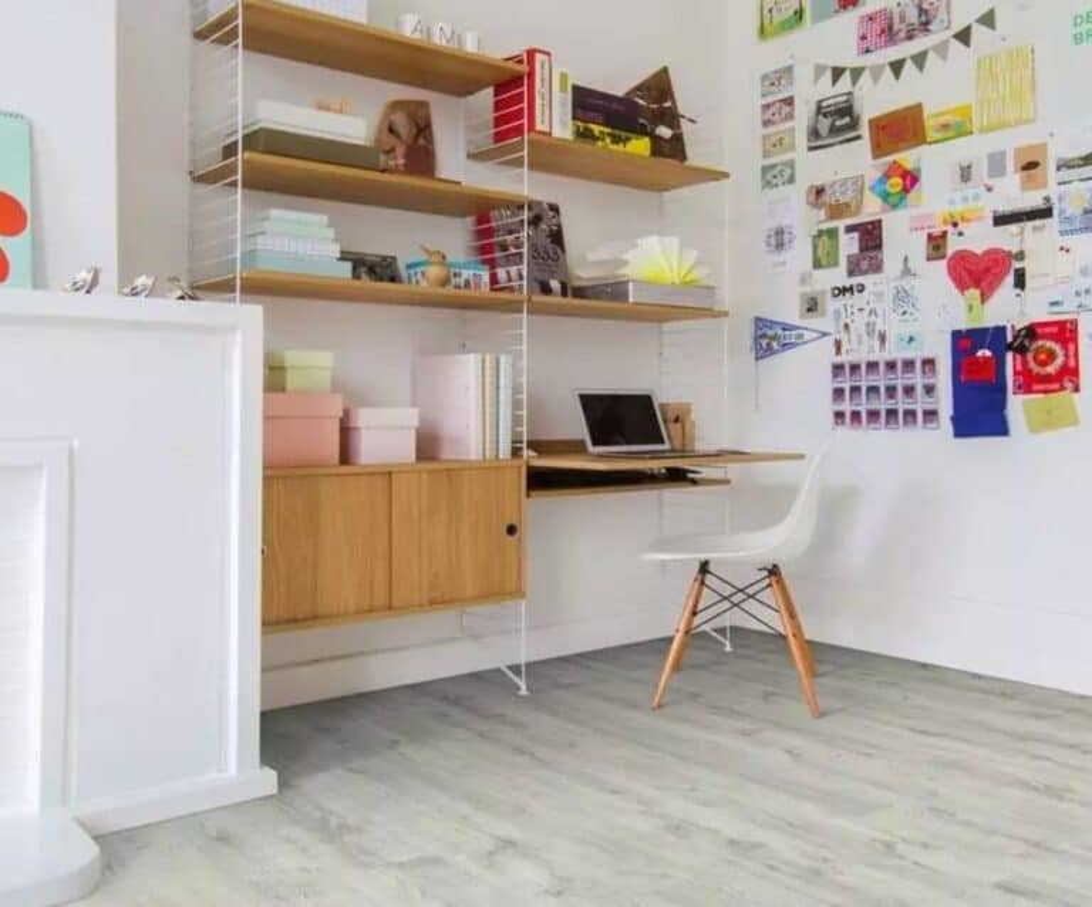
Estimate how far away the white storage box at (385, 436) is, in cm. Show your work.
Edge pixels: (342, 436), (417, 436)
Actual size ≈ 20.7 cm
Size in pixels = 417 - 342 = 75 px
Focal length ≈ 1120 px
Depth = focal length * actual size / size in pixels = 1120 * 20.7 / 75 = 309.1 cm
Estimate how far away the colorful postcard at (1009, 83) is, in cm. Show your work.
Edge pixels: (1005, 48), (1005, 129)
Actual size ≈ 25.5 cm
Size in pixels = 129 - 48 = 81 px
Depth = focal length * actual size / size in pixels = 1120 * 25.5 / 81 = 352.6 cm
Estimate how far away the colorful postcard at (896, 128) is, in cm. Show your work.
Edge pixels: (869, 139), (925, 123)
Actual size ≈ 20.0 cm
Size in pixels = sqrt((925 - 869)^2 + (139 - 123)^2) = 58 px
Depth = focal length * actual size / size in pixels = 1120 * 20.0 / 58 = 386.2 cm
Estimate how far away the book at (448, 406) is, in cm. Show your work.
Edge pixels: (448, 353), (449, 459)
Actual size ≈ 31.4 cm
Size in pixels = sqrt((449 - 448)^2 + (459 - 353)^2) = 106 px
Depth = focal length * actual size / size in pixels = 1120 * 31.4 / 106 = 331.8 cm
